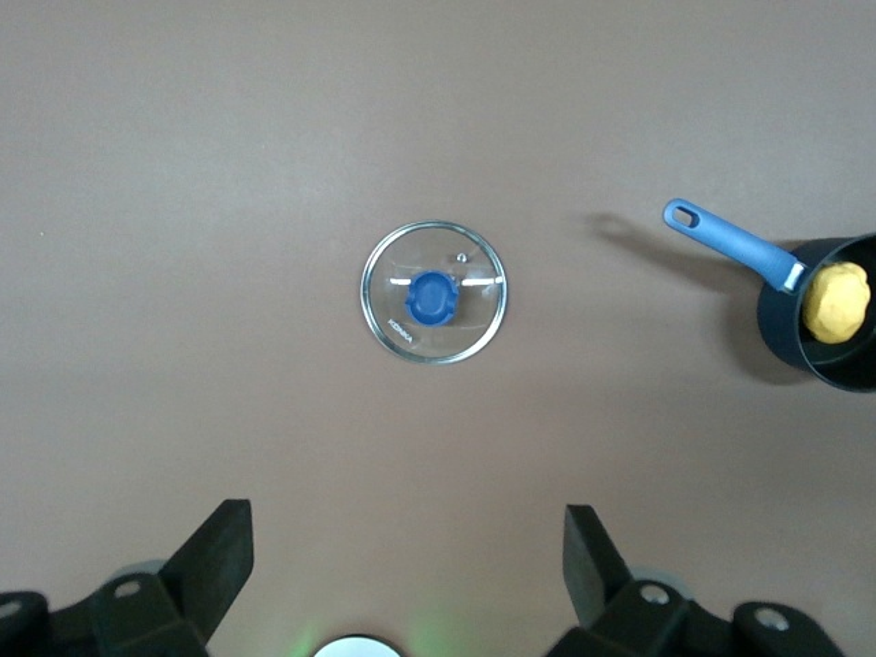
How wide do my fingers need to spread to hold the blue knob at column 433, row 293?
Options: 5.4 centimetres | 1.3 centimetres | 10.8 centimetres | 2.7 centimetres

5.4 centimetres

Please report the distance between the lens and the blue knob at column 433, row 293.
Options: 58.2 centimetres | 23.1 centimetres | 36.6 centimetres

58.2 centimetres

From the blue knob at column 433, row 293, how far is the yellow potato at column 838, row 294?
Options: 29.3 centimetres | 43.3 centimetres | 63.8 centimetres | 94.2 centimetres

43.3 centimetres

